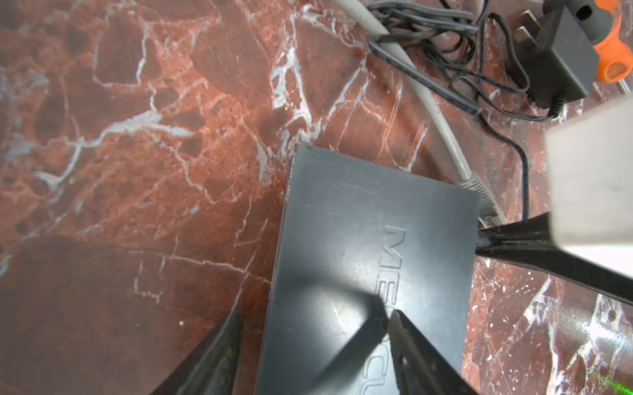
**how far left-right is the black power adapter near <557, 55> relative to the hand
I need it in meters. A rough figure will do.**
Right: 0.16 meters.

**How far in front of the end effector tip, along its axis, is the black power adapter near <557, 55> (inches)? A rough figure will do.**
About 4 inches.

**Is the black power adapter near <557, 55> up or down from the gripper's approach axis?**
Up.

